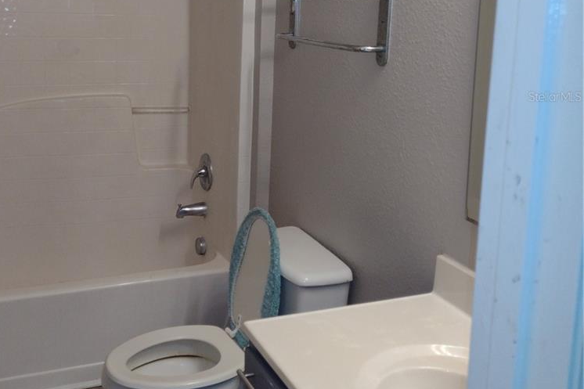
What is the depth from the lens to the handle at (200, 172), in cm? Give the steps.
Opposite edges: (208, 154), (200, 187)
True span across the line of sight ~ 15.6 cm
Span in the image = sqrt((208 - 200)**2 + (187 - 154)**2) = 34 px
Focal length ~ 730 px
Distance from the camera = focal length * true span / span in the image = 730 * 15.6 / 34 = 334.9 cm
